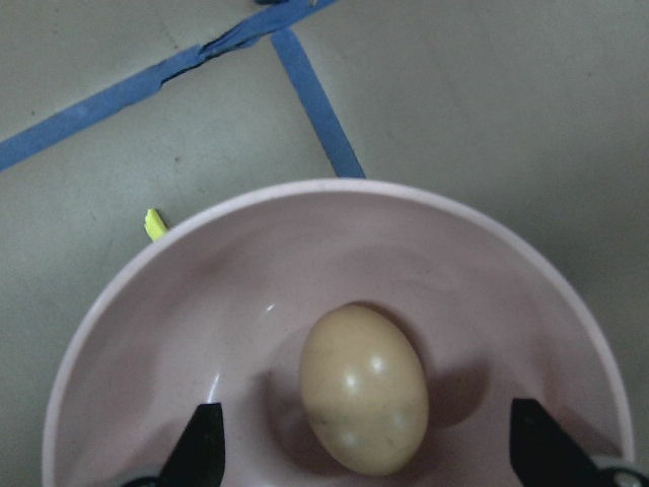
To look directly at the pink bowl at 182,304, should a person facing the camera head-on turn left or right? right
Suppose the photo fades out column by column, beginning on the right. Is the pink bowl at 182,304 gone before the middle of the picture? no
